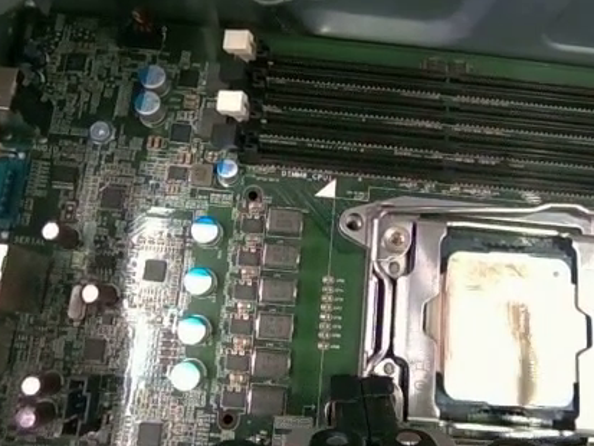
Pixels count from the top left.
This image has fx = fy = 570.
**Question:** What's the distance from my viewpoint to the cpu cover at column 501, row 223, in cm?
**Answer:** Depth: 17.6 cm.

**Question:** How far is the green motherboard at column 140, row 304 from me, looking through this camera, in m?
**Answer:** Approximately 0.173 m.

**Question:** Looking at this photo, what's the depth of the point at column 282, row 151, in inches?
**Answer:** About 7.0 in from the camera.

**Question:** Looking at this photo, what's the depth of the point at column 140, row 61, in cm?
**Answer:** Around 18.7 cm.

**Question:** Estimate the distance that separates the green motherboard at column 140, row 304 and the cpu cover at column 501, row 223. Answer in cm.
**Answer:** Just about 11.2 cm.

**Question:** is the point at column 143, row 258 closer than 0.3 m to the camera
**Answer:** yes

